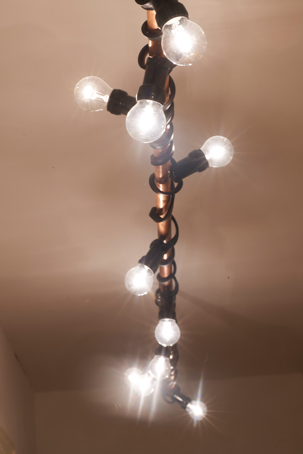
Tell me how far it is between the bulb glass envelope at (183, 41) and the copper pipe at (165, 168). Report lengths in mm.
221 millimetres.
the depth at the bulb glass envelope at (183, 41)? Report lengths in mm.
480 millimetres.
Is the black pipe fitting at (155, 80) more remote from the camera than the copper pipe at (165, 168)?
No.
